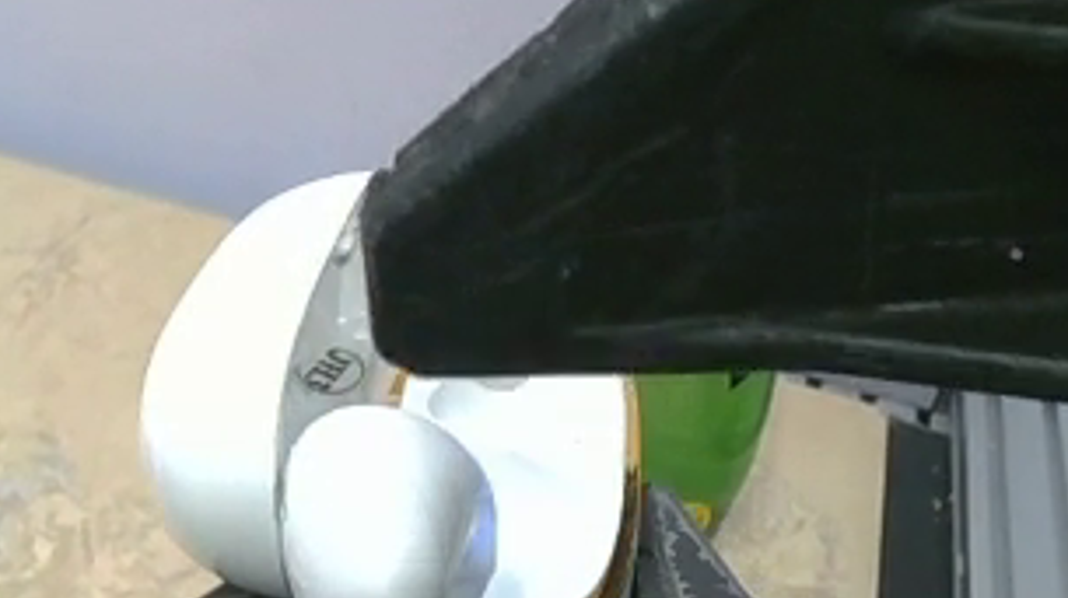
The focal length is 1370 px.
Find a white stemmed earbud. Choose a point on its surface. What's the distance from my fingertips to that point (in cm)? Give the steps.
Where the fingertips would meet: pixel (503, 520), depth ≈ 14.8 cm
White stemmed earbud: pixel (383, 512), depth ≈ 9.4 cm
Forward = object depth − fingertip depth = 9.4 − 14.8 = -5.4 cm
Right of the fingertips ≈ -0.5 cm
Down from the fingertips ≈ -0.9 cm
Distance = √(forward² + right² + down²) = √((-5.4)² + (-0.5)² + (-0.9)²) = 5.5 cm
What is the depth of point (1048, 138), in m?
0.077
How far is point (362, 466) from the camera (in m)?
0.095
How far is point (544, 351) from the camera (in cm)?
8.5
